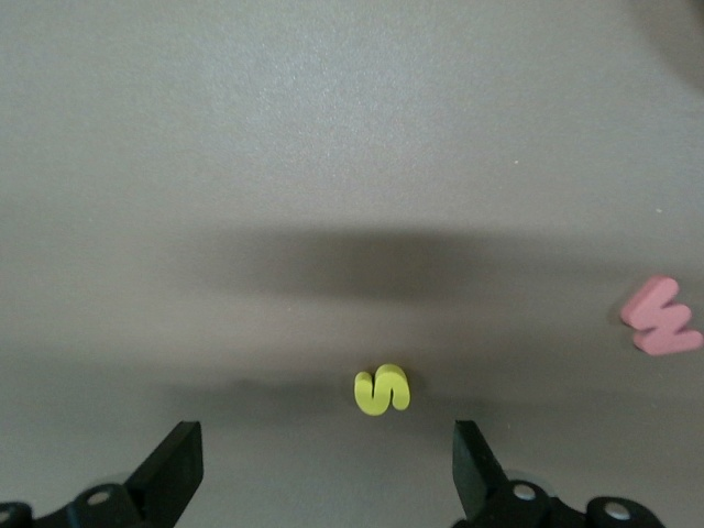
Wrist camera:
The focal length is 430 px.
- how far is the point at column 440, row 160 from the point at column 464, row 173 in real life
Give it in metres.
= 0.012
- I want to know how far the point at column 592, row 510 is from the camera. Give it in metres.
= 0.096
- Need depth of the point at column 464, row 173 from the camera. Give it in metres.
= 0.177
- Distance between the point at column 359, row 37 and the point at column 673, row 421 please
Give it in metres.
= 0.224
